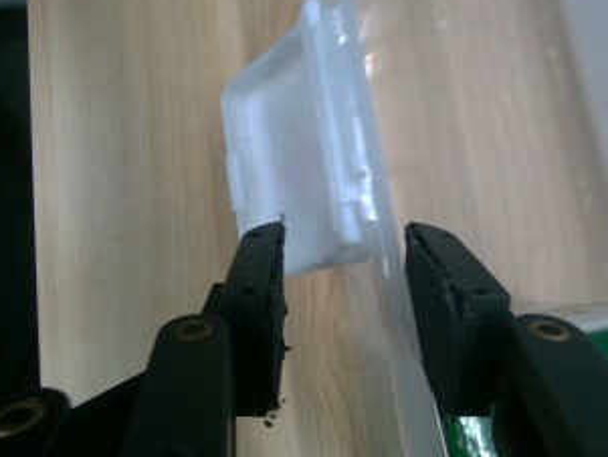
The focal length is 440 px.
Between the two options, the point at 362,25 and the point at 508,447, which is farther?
the point at 362,25

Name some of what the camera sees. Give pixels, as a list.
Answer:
- white latch (301, 148)

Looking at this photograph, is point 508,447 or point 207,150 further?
point 207,150

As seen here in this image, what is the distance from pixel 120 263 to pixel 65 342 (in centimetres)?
3.9

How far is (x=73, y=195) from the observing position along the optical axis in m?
0.194

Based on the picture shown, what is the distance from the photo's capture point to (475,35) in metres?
0.213

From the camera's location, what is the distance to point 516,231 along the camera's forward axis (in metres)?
0.199

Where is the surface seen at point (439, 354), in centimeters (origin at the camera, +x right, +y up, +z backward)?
(2.6, -2.4, -8.2)

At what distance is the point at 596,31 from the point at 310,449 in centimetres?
24.1

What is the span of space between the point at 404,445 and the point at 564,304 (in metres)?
0.094

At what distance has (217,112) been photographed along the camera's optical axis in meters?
0.202

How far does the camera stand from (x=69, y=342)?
0.603ft

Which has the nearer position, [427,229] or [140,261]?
[427,229]

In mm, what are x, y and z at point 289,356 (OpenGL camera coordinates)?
(-6, -55, -187)

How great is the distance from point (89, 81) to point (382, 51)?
0.138m

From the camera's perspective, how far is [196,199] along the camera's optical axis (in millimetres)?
196

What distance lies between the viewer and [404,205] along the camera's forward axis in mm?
199

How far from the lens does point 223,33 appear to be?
0.208 meters
